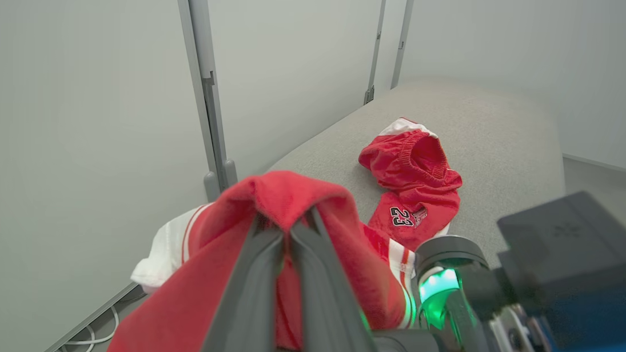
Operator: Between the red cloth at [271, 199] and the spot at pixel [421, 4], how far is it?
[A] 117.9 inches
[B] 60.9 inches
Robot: [B]
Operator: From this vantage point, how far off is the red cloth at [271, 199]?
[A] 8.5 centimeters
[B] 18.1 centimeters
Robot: [A]
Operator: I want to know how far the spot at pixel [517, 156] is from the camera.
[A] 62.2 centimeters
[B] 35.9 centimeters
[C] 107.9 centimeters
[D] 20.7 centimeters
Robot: [A]
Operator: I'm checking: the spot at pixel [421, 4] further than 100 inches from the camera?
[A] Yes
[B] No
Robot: [B]
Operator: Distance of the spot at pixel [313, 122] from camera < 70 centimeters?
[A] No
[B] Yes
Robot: [A]
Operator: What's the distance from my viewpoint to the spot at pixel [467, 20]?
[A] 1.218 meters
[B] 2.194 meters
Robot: [A]
